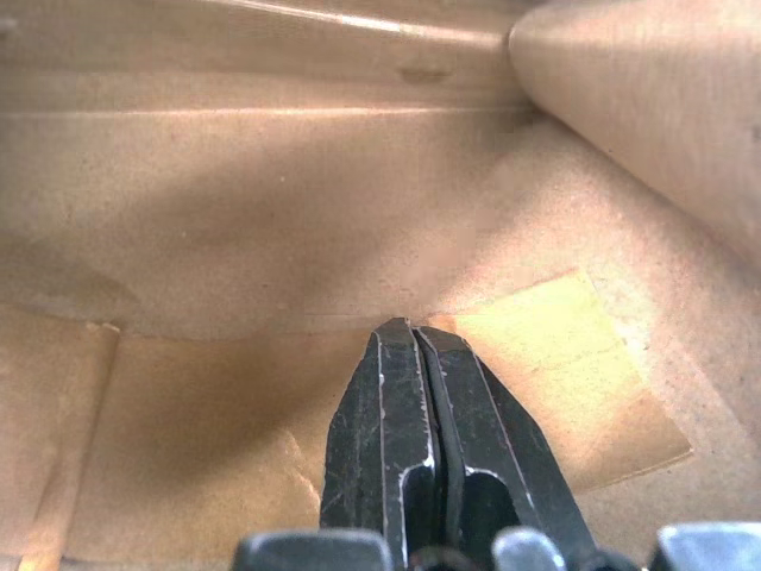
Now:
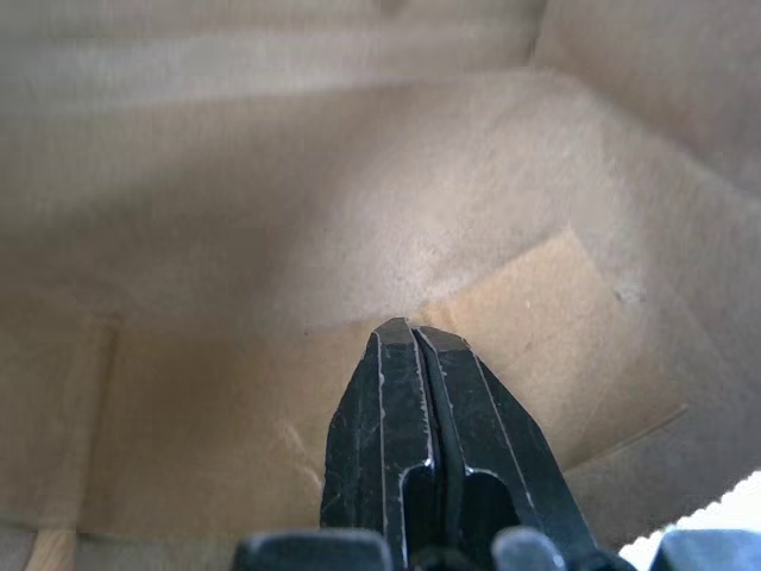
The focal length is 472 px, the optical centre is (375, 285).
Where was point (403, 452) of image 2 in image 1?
on the gripper
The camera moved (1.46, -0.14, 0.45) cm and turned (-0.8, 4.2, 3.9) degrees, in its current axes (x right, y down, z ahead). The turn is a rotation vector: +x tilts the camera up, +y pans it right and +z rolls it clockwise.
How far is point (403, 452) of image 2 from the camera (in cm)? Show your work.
Match in image 1: it moves with the camera, so can't triangulate
Depth ≈ 6.1 cm
